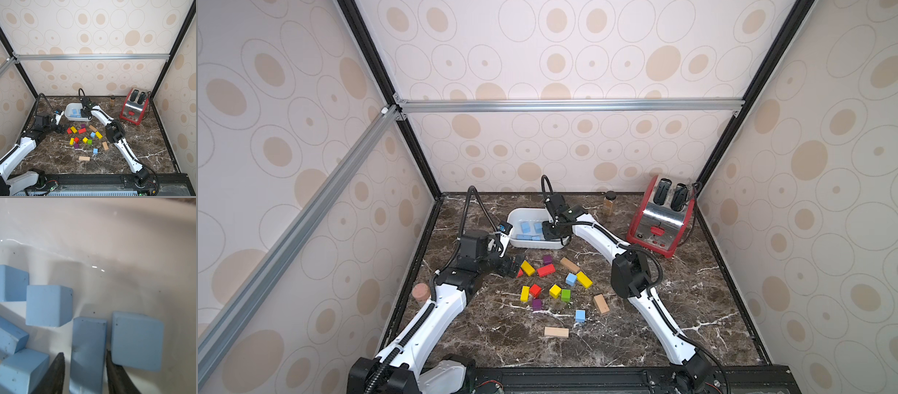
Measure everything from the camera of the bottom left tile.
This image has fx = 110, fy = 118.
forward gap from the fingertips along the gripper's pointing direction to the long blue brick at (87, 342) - 5 mm.
